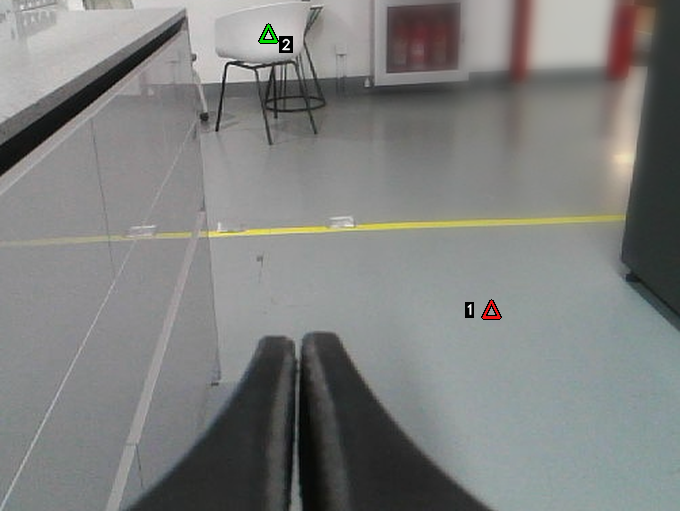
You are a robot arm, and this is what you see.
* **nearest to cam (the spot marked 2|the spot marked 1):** the spot marked 1
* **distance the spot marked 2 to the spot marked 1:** 2.4 m
